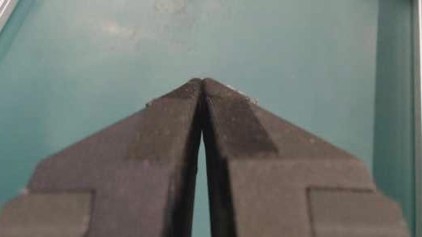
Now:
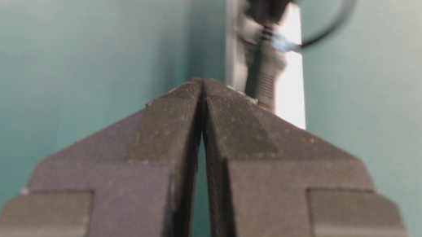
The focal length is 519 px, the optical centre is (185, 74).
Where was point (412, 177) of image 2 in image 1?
out of view
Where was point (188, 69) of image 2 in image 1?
[375, 170]
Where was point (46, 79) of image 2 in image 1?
hidden
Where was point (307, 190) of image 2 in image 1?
on the gripper
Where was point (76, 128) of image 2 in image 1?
hidden
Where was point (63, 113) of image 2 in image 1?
hidden
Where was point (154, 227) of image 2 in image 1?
on the gripper
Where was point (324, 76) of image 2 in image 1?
out of view
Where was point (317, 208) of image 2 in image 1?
on the gripper
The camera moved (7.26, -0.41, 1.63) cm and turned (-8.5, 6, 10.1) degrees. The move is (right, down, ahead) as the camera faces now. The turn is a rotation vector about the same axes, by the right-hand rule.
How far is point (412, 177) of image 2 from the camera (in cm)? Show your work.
Match in image 1: out of view, so can't triangulate
Depth by eye ≈ 25.3 cm
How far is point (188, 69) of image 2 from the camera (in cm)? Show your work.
Match in image 1: (375, 170)
Lens distortion: small
With the camera's turn undone = (375, 170) rotated by (8.5, -6, -10.1) degrees = (320, 62)
Disparity in x = 320 − 188 = 132 px
Pixels from centre = 320 − 185 = 135 px
Depth = (focal length × move right − pixels from centre × move ahead) / disparity = (519 × 7.26 − 135 × 1.63) / 132 = (3767.94 − 220.05) / 132 = 3547.89 / 132 = 26.9 cm
